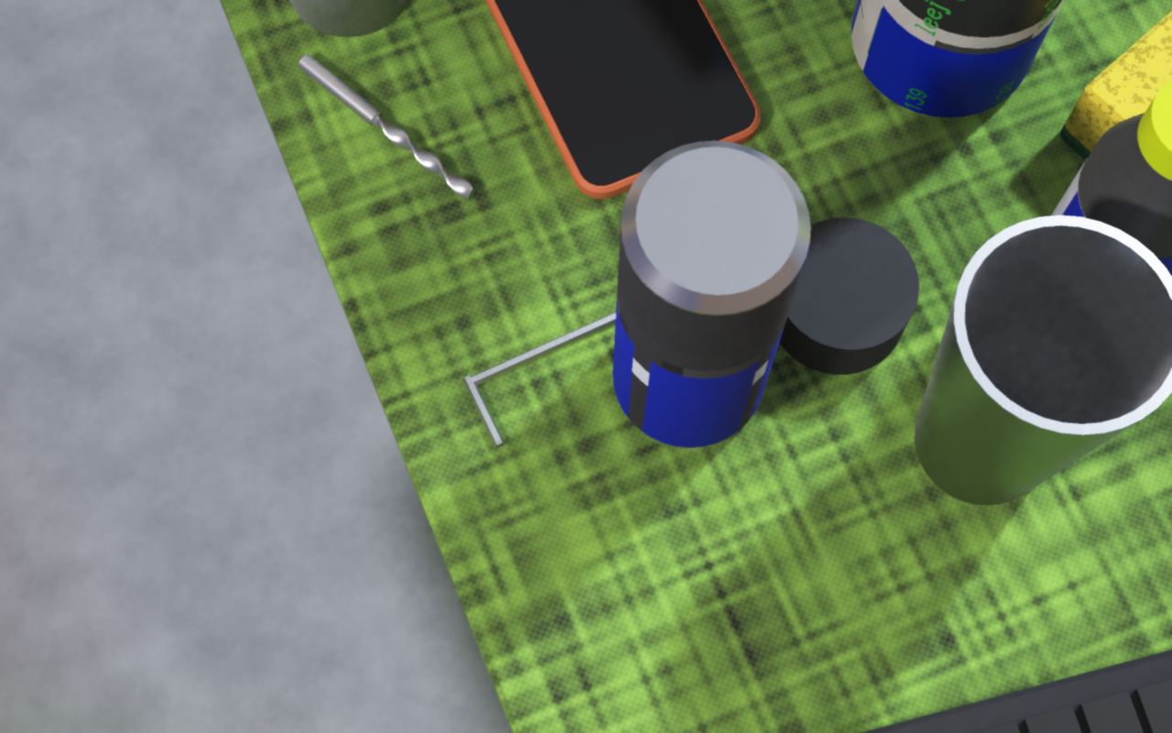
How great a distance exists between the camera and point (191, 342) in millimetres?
1291

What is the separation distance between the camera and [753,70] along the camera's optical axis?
0.631m

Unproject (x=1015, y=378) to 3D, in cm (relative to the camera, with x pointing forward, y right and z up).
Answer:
(57.6, 14.8, -0.4)

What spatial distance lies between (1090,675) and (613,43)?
11.08 inches

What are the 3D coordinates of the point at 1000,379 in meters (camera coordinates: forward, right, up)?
(0.581, 0.144, -0.005)

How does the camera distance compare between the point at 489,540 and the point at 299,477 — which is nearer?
the point at 489,540

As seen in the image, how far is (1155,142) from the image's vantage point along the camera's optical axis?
485 millimetres

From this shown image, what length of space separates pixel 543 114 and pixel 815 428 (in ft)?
0.503

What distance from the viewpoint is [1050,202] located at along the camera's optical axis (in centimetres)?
61.3

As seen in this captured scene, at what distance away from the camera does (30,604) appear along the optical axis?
1.222 metres

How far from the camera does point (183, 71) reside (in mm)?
1371

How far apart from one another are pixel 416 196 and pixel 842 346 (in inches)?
6.54

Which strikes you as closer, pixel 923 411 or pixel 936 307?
pixel 923 411

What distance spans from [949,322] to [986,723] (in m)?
0.138

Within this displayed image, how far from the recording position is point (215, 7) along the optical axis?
139.1 centimetres

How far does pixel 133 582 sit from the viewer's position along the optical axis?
1228 mm

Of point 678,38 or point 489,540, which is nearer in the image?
point 489,540
